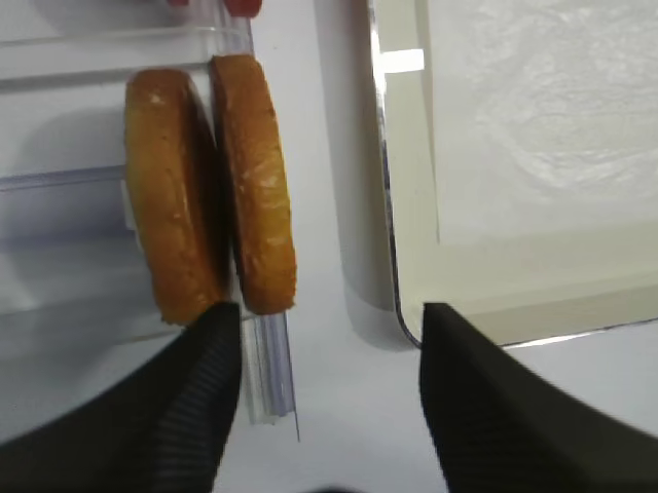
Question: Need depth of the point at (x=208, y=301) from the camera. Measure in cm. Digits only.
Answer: 16.3

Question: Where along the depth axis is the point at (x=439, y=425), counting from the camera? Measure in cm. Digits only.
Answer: 10.5

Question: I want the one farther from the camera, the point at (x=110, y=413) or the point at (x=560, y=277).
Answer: point at (x=560, y=277)

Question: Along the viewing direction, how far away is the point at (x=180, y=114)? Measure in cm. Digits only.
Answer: 15.7

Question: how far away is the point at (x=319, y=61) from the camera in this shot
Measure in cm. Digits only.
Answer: 24.8

